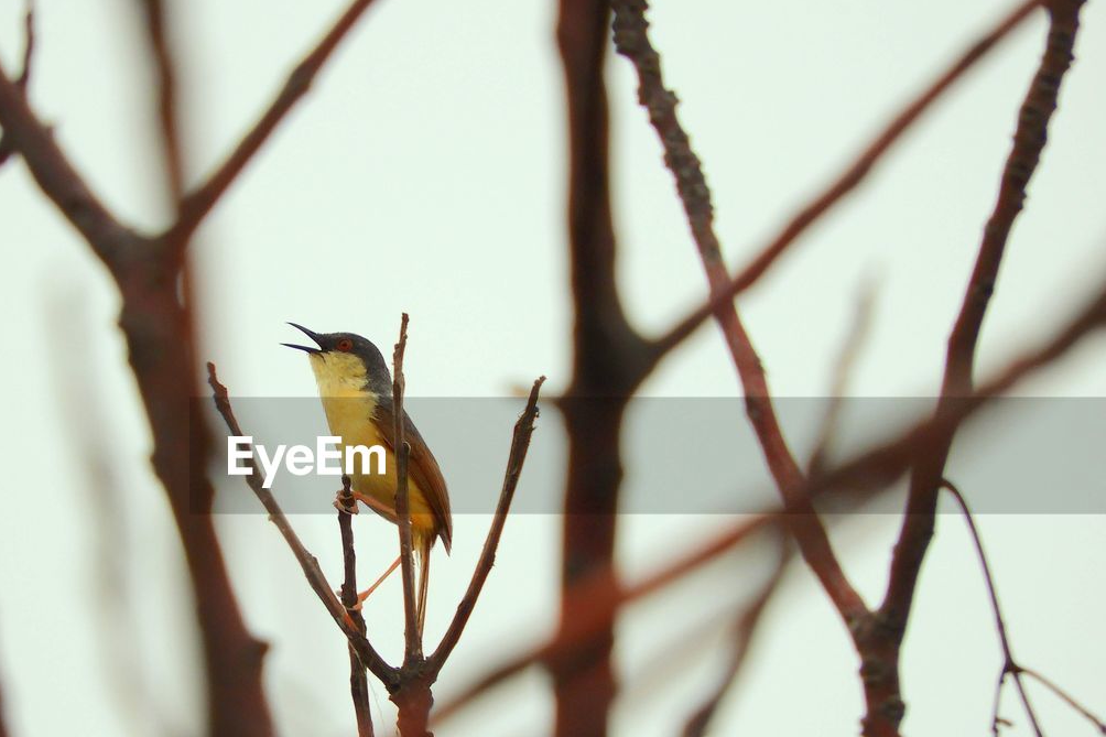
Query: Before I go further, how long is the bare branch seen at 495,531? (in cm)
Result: 12.4
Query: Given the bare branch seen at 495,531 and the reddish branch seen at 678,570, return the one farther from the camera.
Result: bare branch
